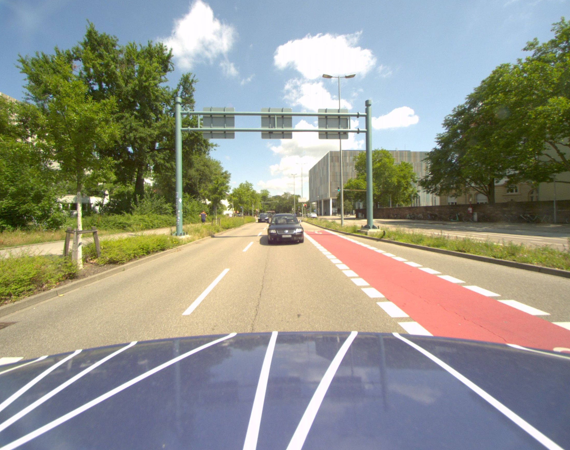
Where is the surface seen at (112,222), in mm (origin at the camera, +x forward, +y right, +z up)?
(16839, -12767, 190)

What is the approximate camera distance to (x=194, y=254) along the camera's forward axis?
969cm

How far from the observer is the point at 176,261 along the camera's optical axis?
8.43 m

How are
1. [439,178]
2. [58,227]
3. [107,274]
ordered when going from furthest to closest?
[439,178]
[58,227]
[107,274]

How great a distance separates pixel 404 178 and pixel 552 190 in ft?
69.8

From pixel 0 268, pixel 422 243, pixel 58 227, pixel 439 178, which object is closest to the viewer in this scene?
pixel 0 268

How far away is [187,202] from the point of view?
2836 cm

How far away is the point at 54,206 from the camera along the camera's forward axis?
13.0 m

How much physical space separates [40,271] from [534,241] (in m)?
20.0

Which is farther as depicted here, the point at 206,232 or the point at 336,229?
the point at 336,229

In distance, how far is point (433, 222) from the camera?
31.2 metres

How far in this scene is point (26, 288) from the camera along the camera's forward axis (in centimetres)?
433

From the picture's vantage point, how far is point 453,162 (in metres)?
28.0

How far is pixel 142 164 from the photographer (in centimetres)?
2167

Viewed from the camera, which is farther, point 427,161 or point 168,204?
point 427,161

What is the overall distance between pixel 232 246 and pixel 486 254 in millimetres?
9701

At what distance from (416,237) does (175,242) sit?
1072cm

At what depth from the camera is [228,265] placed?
24.9 feet

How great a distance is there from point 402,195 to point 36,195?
5671 cm

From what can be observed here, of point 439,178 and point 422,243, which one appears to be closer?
point 422,243

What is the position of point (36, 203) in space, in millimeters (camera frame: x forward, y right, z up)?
(12641, -14083, 1217)

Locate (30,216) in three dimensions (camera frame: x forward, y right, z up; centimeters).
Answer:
(1391, -1586, 55)

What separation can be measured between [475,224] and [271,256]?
88.5 feet
